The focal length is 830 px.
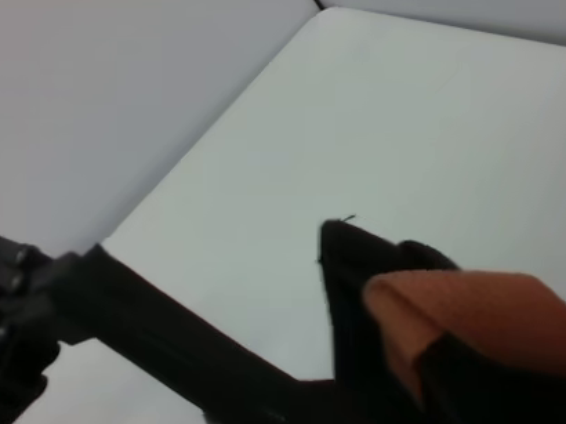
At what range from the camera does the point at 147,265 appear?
26.04 inches

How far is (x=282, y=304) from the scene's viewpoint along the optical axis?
53.9 centimetres

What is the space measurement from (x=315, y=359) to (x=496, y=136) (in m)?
0.18

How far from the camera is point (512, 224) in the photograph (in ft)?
1.53

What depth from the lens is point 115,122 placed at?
73.0cm

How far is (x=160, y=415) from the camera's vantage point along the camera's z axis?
552 mm

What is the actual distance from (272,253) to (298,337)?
0.08 meters

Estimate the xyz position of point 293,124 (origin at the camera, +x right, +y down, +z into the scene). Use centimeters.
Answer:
(0.8, -6.9, 66.7)

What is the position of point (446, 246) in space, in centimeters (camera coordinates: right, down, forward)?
(9.6, 2.0, 48.6)

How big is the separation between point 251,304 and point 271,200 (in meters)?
0.09

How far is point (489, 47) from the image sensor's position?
22.89 inches

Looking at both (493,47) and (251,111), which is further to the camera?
(251,111)

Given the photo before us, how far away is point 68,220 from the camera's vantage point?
28.92 inches

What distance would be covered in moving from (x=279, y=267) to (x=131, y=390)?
13.3 cm

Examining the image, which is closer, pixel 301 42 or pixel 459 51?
pixel 459 51

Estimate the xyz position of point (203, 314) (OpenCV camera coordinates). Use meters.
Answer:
(-0.054, 0.070, 0.581)

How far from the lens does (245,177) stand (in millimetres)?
660

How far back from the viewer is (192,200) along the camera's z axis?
68.3cm

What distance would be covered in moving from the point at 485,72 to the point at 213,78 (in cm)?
28.4

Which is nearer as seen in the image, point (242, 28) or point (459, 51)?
point (459, 51)

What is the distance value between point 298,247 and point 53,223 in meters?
0.26
